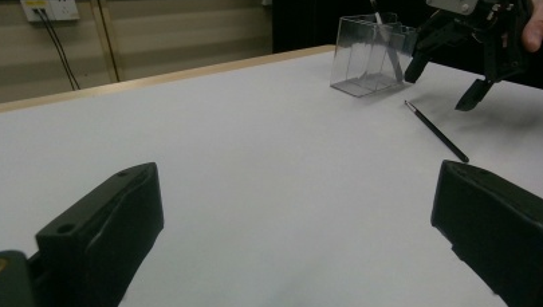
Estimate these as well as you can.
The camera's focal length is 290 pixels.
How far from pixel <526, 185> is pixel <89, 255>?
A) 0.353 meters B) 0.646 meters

A

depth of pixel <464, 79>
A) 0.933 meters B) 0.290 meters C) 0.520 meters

C

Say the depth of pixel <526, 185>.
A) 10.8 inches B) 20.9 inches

A

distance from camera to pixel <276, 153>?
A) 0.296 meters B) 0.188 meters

A

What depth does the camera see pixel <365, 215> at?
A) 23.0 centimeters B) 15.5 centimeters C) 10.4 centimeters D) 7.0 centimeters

A

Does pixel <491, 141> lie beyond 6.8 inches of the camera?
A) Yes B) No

A

